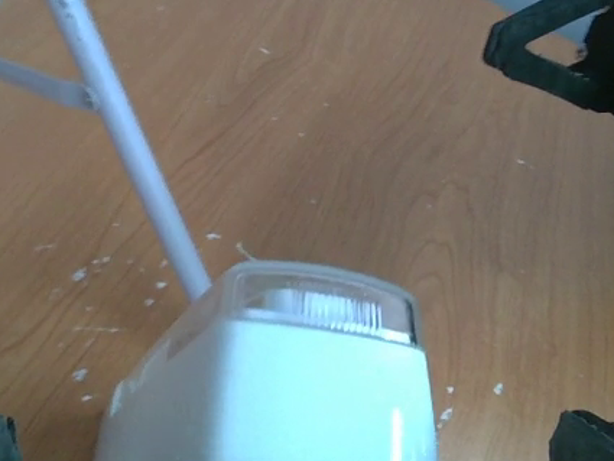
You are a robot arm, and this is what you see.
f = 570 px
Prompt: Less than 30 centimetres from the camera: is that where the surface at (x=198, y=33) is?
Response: No

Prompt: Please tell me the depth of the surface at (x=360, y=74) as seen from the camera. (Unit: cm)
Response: 46.9 centimetres

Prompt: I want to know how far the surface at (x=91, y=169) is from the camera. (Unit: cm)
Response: 33.8 centimetres

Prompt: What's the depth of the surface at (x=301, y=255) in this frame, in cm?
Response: 34.8 centimetres

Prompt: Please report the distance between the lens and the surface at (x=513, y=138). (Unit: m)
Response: 0.479 metres

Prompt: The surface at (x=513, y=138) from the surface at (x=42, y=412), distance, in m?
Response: 0.404 metres

